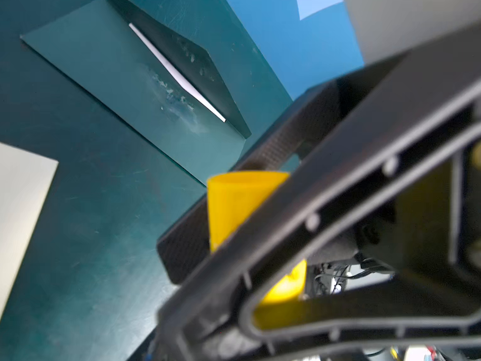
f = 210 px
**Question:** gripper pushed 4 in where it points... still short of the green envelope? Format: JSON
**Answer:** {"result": true}

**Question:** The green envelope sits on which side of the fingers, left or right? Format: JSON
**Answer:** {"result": "left"}

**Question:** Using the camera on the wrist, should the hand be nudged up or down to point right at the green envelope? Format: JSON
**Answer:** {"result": "up"}

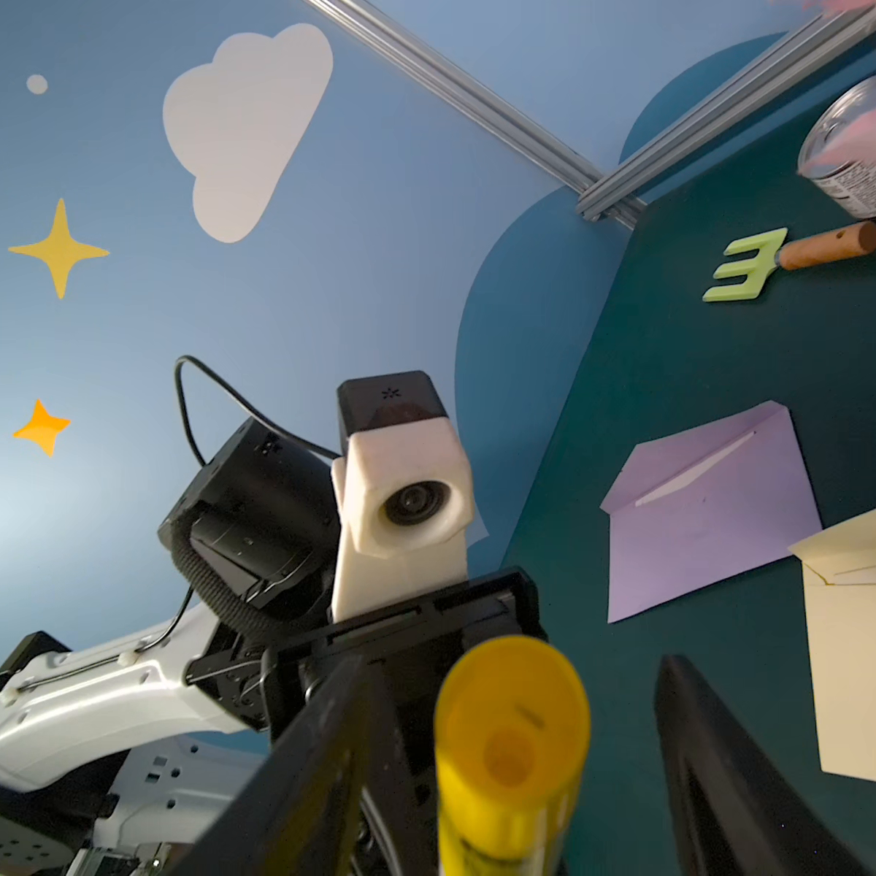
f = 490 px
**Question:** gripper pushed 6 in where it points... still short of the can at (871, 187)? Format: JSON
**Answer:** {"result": true}

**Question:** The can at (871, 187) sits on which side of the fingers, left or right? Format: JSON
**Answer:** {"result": "right"}

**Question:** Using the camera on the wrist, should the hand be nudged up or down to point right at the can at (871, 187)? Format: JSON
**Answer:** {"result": "up"}

